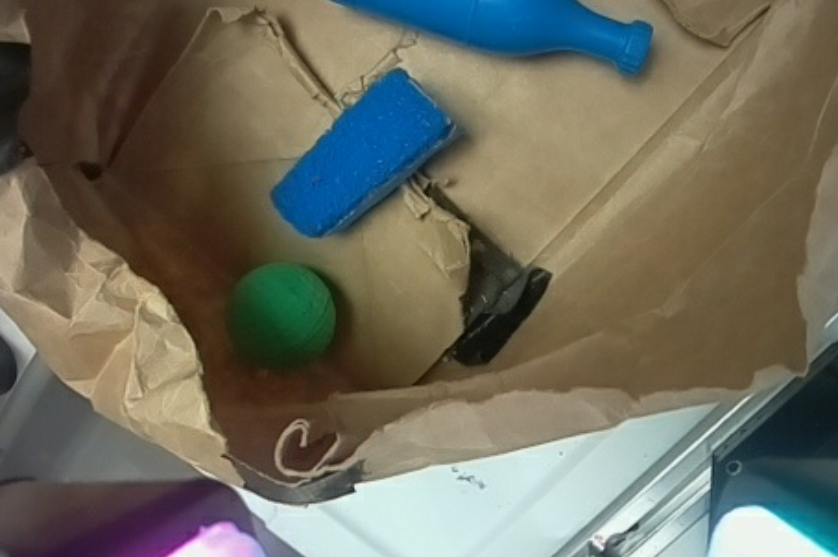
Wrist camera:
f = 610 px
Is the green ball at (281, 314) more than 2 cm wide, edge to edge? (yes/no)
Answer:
yes
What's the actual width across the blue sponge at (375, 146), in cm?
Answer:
around 2.9 cm
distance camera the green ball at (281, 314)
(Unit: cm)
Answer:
around 21.5 cm
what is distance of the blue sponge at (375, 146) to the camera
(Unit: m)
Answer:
around 0.198 m
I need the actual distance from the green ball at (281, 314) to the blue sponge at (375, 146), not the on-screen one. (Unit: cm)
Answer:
around 6.8 cm
